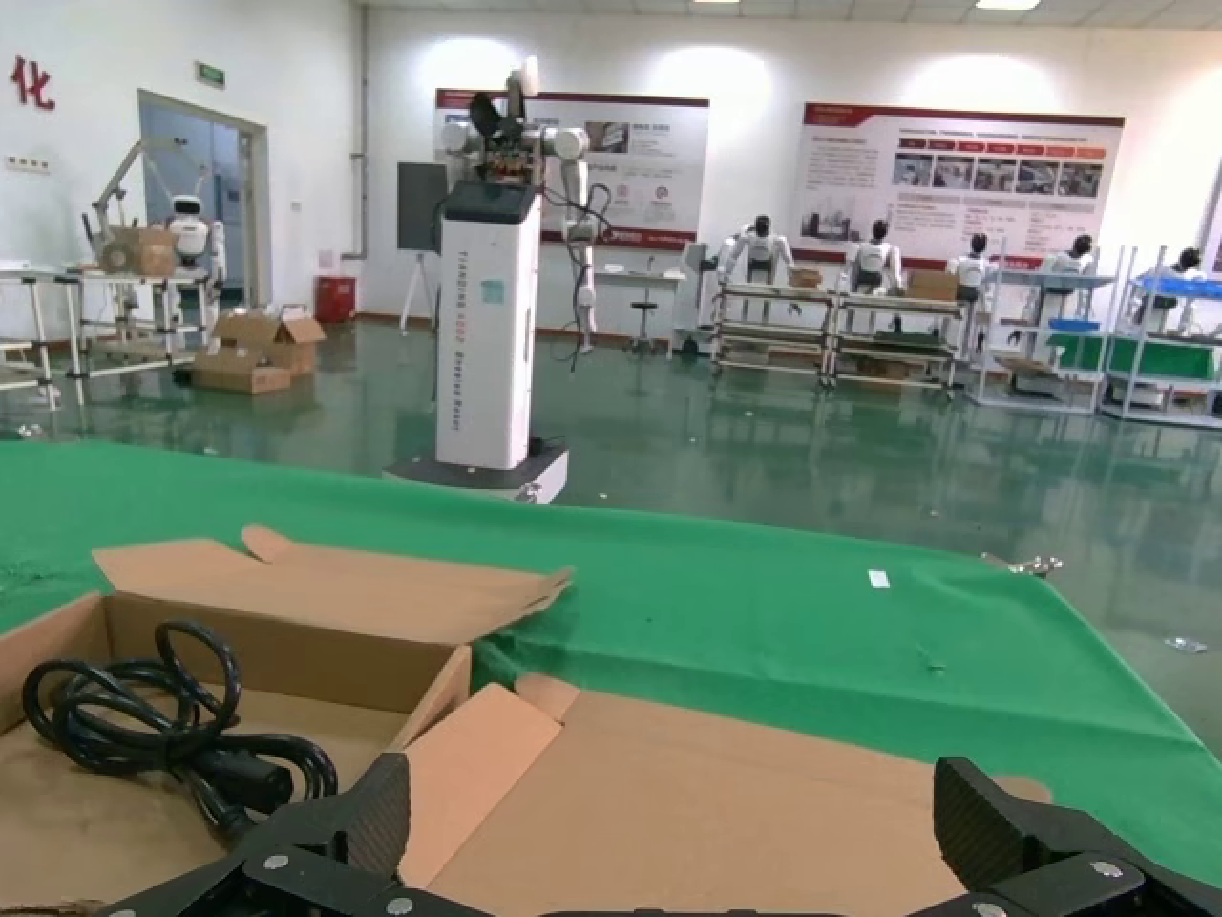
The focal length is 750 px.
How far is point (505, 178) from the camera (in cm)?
262.3
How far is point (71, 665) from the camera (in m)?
0.391
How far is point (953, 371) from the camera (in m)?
6.172
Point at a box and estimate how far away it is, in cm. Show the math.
Location: (927, 285)
Opposite edges: (907, 283), (957, 287)
Size in pixels = √((957 - 907)² + (287 - 283)²) = 50 px
Real size ≈ 40.0 cm
Depth = focal length · real size / size in pixels = 750 · 40.0 / 50 = 600.0 cm
